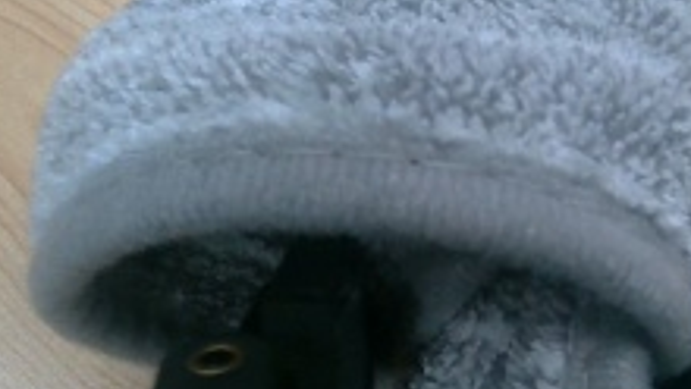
camera-to-surface at 164,199 distance: 0.07 m
the surface at 570,221 camera range: 0.06 m
the surface at 369,36 observed depth: 0.07 m
range the surface at 570,221 to the surface at 670,10: 0.03 m
